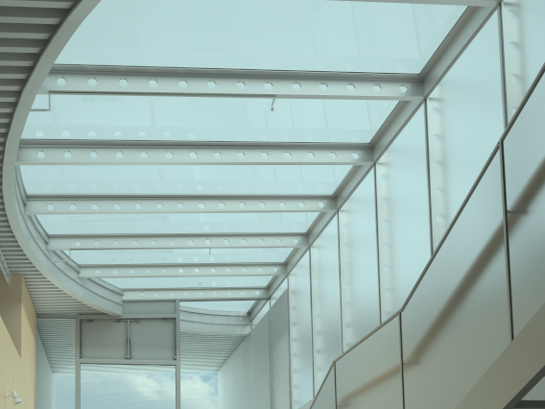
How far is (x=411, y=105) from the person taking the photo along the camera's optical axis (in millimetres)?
9962

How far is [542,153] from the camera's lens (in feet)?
12.3

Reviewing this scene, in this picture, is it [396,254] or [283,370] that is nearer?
[396,254]

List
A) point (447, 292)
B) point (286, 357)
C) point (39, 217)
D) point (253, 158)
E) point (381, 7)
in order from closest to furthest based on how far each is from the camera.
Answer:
point (447, 292)
point (381, 7)
point (253, 158)
point (39, 217)
point (286, 357)

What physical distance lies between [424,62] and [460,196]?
5.50ft

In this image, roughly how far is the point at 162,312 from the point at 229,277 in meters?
1.59

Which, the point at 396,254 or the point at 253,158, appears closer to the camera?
the point at 396,254

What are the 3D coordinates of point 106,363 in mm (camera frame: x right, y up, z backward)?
(-3336, -3079, -16140)

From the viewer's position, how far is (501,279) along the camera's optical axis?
395cm

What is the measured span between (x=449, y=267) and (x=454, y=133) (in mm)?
4346

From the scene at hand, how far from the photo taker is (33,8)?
710 cm

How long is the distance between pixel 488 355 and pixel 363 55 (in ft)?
18.3

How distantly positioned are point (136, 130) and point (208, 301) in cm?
743

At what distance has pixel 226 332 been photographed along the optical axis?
16.9 meters

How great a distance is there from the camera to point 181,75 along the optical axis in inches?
357

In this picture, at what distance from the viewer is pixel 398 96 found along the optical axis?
952cm

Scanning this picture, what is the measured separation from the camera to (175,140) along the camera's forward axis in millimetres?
10558

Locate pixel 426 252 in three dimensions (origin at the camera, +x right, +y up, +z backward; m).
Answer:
(1.67, -0.52, -9.09)

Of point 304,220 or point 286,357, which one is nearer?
point 304,220

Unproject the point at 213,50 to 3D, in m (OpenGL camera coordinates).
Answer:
(-0.58, 1.43, -8.76)

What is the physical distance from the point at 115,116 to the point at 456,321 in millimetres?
6289

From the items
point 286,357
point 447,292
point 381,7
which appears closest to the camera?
point 447,292

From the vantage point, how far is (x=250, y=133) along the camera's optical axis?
10560mm
